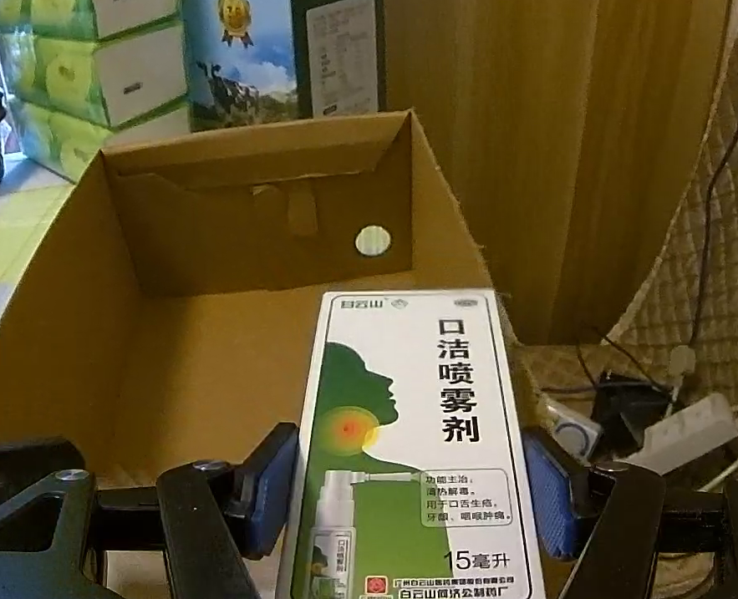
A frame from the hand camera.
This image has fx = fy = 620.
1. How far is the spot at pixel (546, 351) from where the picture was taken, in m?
It's roughly 0.888 m from the lens.
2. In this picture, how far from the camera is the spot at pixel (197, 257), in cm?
Estimated at 43.8 cm.
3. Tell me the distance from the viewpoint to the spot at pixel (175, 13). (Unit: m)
Looks like 0.513 m.
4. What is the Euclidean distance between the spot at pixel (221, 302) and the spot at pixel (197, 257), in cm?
Best guess: 3.8 cm.
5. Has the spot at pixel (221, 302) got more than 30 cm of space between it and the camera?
Yes.
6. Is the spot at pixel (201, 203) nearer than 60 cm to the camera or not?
Yes.
